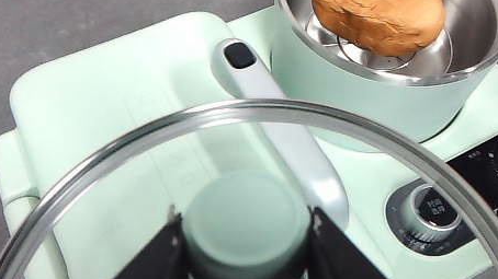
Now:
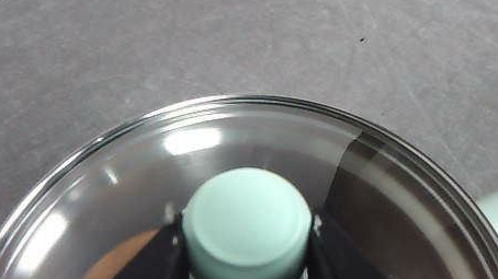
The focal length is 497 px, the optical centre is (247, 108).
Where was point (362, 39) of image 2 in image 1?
out of view
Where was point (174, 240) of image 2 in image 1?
on the gripper
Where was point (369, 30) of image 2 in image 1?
out of view
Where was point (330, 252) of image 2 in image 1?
on the gripper
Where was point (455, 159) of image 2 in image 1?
out of view
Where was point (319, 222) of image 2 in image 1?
on the gripper
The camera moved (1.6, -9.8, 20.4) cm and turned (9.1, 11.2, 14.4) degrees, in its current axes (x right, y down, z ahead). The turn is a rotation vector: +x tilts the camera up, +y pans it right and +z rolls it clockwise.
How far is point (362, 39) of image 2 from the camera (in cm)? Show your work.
In image 1: out of view, so can't triangulate
Depth by eye: about 45.2 cm
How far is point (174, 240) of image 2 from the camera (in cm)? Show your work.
In image 1: it moves with the camera, so can't triangulate
Depth by eye: about 10.7 cm
